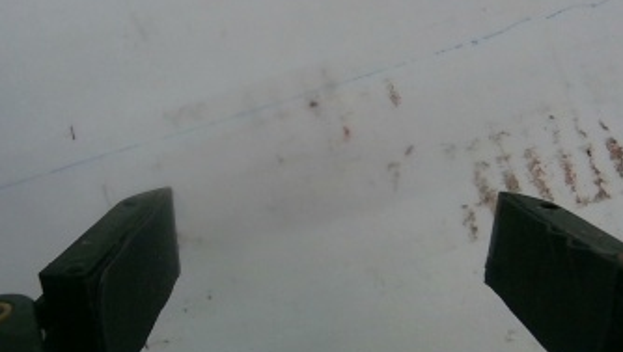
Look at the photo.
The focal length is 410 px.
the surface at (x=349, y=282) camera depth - 16 cm
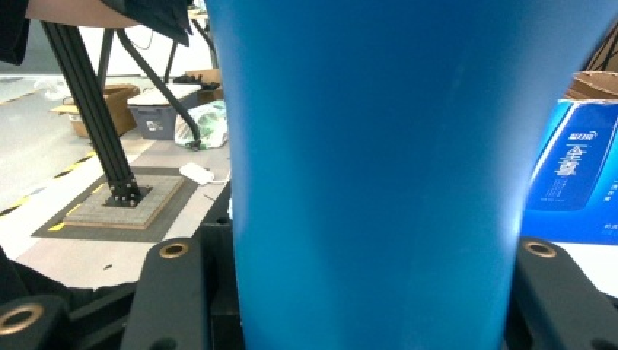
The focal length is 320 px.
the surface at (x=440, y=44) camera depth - 4 cm
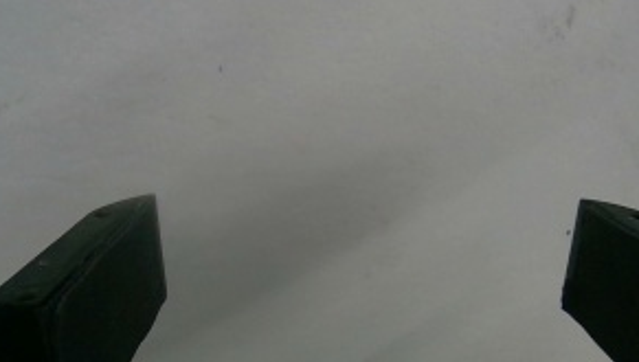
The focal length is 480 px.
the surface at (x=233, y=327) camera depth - 14 cm
